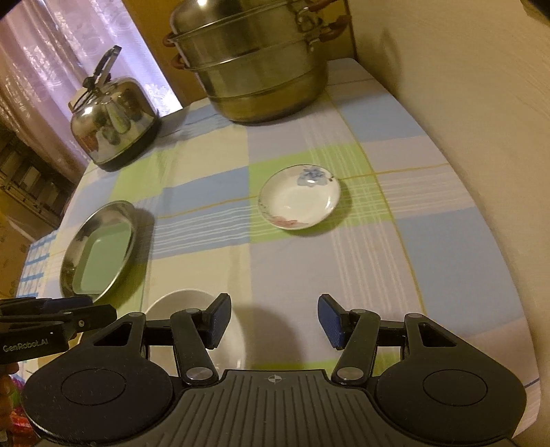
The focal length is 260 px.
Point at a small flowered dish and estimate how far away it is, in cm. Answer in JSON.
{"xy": [299, 198], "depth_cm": 32.0}
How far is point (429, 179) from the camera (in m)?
0.283
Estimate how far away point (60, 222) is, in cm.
160.6
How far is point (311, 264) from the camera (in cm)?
27.4
